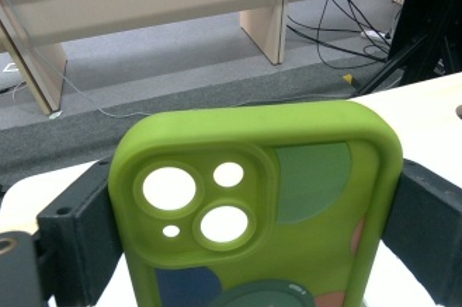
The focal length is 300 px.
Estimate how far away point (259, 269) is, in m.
0.082
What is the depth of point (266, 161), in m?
0.065
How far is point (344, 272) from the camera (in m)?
0.088
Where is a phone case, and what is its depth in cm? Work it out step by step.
Pixel: (250, 187)
Edges: (114, 208), (388, 208)
Size in the image = 388 − 114 = 274 px
True size ≈ 6.7 cm
Depth = focal length × true size ÷ size in the image = 300 × 6.7 ÷ 274 = 7.3 cm
